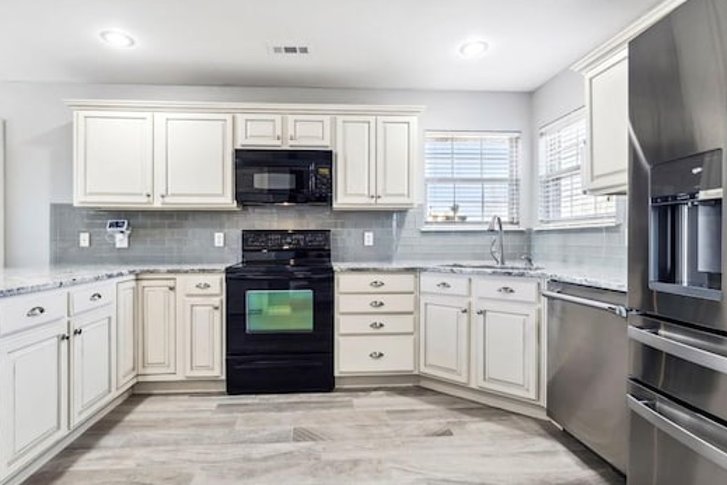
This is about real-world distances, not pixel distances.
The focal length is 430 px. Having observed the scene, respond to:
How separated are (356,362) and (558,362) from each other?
53.8 inches

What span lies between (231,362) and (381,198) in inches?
65.8

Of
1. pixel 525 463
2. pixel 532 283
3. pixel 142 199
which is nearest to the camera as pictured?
pixel 525 463

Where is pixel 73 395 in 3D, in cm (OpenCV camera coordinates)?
(-148, 78, 211)

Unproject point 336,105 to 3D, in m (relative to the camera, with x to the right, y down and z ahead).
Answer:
(-0.21, -1.05, 3.37)

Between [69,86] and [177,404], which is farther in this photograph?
[69,86]

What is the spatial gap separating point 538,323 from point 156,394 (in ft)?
8.66

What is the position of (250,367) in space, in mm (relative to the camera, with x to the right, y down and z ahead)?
(-813, 896, 3019)

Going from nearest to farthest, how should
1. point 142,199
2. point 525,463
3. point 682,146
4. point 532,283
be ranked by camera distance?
point 682,146
point 525,463
point 532,283
point 142,199

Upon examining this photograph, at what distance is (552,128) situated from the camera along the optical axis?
3591mm

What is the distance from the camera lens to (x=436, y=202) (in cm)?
389

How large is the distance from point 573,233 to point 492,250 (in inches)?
26.9

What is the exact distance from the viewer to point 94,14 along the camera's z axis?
248 cm

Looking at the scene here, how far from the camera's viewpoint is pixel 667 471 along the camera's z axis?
128 cm

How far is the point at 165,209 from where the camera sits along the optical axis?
336cm

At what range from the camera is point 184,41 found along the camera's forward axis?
2.83m

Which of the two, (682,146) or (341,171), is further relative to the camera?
(341,171)

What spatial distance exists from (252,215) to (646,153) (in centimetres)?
286

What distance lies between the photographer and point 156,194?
10.7 feet

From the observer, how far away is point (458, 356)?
2.98m

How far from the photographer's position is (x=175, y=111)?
3.26 m

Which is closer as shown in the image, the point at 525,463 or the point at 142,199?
the point at 525,463

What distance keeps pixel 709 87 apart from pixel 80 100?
12.1 feet
